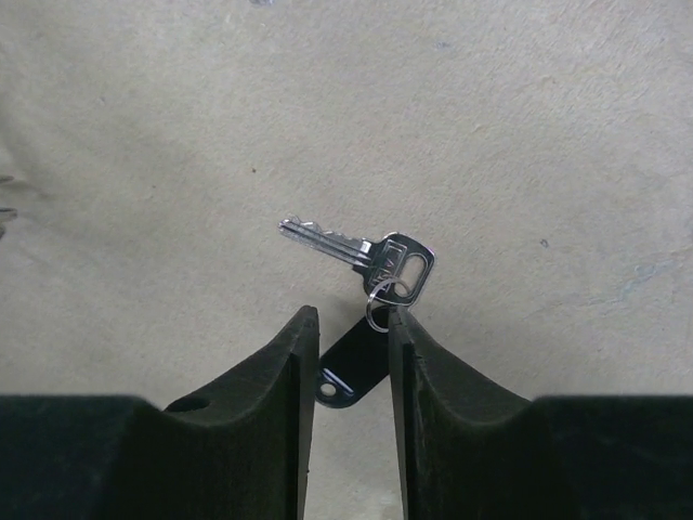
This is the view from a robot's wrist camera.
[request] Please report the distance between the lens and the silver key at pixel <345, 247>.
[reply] About 16.0 cm from the camera.
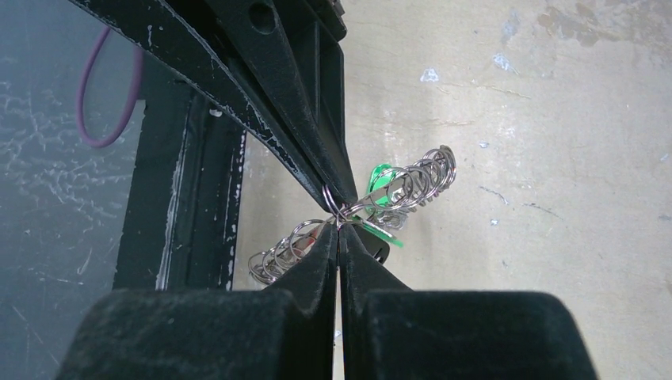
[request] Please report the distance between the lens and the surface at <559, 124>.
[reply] About 30.8 cm from the camera.
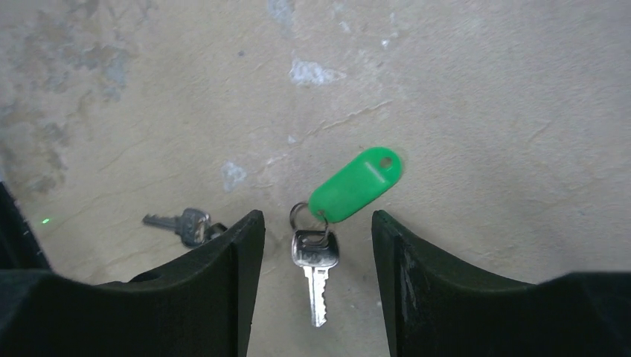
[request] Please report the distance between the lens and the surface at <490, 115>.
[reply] About 13.4 cm from the camera.
